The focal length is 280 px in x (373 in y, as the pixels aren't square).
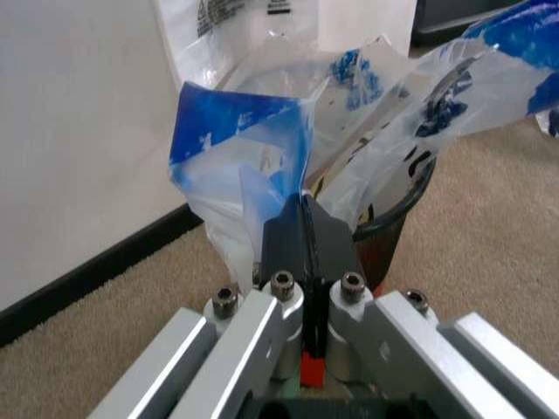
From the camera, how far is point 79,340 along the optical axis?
46.9 cm

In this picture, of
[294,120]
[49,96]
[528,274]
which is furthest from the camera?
[528,274]

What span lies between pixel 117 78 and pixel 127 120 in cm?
5.0

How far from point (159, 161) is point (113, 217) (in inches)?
4.27

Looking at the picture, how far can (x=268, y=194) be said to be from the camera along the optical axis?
0.13m

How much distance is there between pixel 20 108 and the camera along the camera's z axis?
0.37m

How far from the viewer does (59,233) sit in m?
0.46

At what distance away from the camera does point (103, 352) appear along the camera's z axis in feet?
1.49

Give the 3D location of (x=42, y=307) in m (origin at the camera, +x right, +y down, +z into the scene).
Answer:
(-0.402, 0.122, 0.481)

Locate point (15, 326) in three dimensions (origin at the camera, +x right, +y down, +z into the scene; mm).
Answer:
(-436, 143, 469)

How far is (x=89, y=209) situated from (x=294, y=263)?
48.8cm

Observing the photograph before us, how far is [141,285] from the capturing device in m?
0.52

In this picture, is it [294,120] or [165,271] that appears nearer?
[294,120]

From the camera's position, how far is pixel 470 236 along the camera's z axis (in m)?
0.53

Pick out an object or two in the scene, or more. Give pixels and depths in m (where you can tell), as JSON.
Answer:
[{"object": "garbage bag", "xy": [253, 148], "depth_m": 0.133}, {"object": "white wall", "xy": [79, 132], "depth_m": 0.415}, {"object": "trash bin", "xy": [397, 223]}]

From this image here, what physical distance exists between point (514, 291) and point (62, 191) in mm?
726

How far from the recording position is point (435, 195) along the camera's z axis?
0.60 metres

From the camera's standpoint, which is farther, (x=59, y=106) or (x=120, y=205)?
(x=120, y=205)
